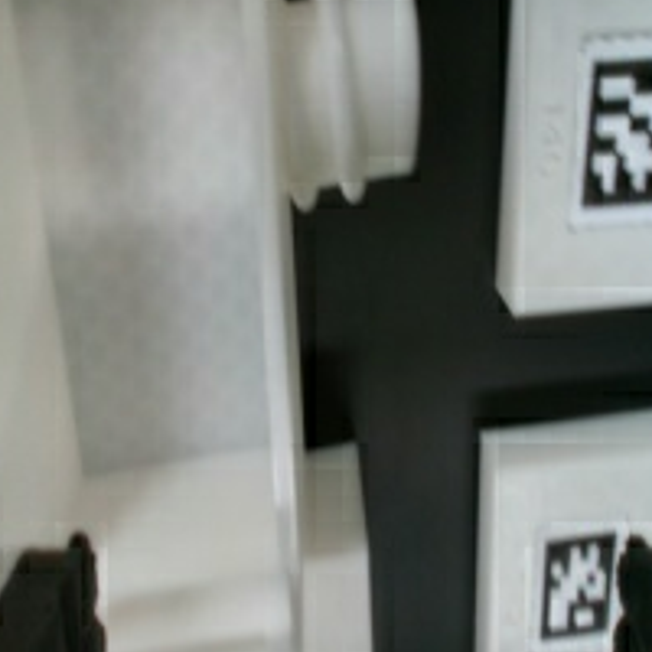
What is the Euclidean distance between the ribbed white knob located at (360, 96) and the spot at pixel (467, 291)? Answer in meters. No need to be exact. 0.06
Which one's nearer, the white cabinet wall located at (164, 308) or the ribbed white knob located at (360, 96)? ribbed white knob
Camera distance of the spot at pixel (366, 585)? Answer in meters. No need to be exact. 0.12
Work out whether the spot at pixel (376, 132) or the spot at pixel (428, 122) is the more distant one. spot at pixel (428, 122)
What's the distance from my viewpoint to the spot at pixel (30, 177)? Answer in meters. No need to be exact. 0.12
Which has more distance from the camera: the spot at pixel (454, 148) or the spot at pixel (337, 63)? spot at pixel (454, 148)
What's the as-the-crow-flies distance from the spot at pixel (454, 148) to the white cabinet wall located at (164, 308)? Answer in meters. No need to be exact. 0.08
